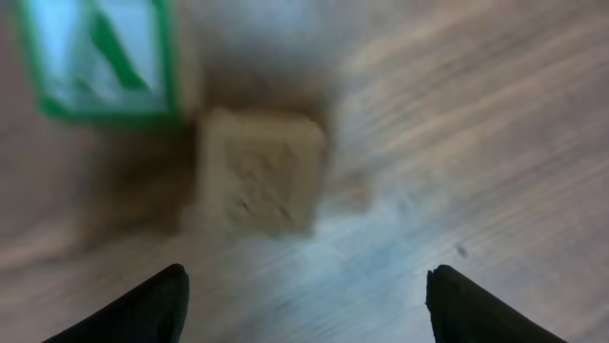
Gripper direction (vertical, image) to get closer to the green-and-white block seen at [100, 57]: up.
To reach the cream block seen at [262, 171], the green-and-white block seen at [100, 57] would have to move horizontally in the image, toward the right.
Vertical direction in the photo, the cream block seen at [262, 171] to the green-and-white block seen at [100, 57]: up.
